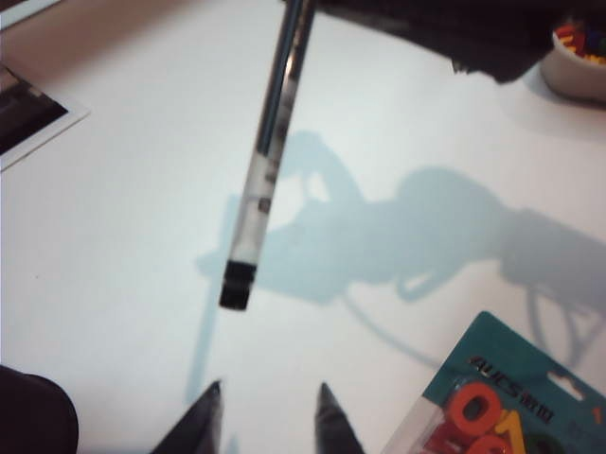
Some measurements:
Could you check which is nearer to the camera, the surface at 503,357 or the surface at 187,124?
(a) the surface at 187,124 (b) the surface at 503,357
b
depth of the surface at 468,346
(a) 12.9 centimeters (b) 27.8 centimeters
b
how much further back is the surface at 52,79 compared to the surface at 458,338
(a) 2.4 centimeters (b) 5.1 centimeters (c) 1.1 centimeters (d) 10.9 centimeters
d
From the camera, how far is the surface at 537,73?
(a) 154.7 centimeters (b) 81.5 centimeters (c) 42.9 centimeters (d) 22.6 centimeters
c
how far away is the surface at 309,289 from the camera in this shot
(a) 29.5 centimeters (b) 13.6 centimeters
a
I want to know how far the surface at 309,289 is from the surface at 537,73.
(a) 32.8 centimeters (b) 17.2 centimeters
a
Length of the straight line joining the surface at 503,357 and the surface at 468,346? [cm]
2.2 centimeters
